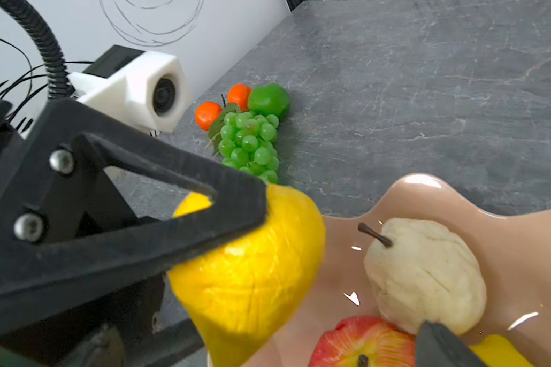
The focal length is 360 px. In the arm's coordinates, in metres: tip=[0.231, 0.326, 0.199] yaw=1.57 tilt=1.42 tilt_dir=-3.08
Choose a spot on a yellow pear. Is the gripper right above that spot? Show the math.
Yellow pear: pixel (248, 280)
Where the gripper would land: below the image
Offset right in the image ≈ -0.002 m
Offset up in the image ≈ 0.016 m
Image right, in the arm's axes = (cos(yaw), sin(yaw)) = (cos(1.57), sin(1.57)) = (0.001, 1.000)
Image up, in the arm's axes = (-sin(yaw), cos(yaw)) = (-1.000, 0.001)
Move = offset right × image right + offset up × image up = -0.002 × (0.001, 1.000) + 0.016 × (-1.000, 0.001) = (-0.016, -0.002) m
Goal = tip + move = (0.231, 0.326) + (-0.016, -0.002) = (0.215, 0.324) m
Distance to move = √((-0.016)² + (-0.002)²) = 0.016 m
Lined up (within 0.02 m)? 0.016 < 0.02, so yes
